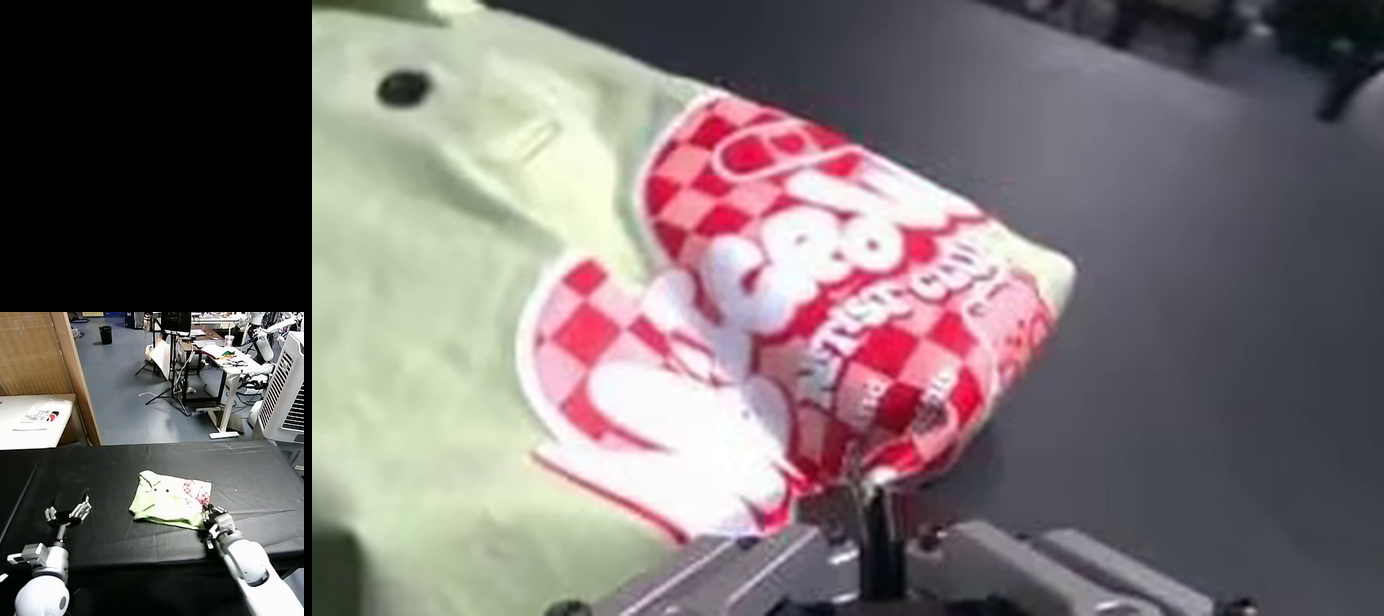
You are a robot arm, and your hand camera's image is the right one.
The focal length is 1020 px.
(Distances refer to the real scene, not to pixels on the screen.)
Q1. Report the point-to-point distance between the spot at pixel 954,331 and the spot at pixel 846,26.
A1. around 263 millimetres

Q2. Between the spot at pixel 846,26 and the spot at pixel 945,149, what's closest to the camera?
A2. the spot at pixel 945,149

Q3. Determine whether the spot at pixel 1061,429 is positioned at a distance of less than 690 millimetres from the camera. (yes/no)
A3. yes

Q4. Is the spot at pixel 1083,377 more remote from the camera than the spot at pixel 954,331? (yes/no)
A4. yes

Q5. Estimate how far from the lens the spot at pixel 673,293 is.
A5. around 243 millimetres

Q6. How far off is the spot at pixel 831,45 from whoever took this picture?
A6. around 438 millimetres

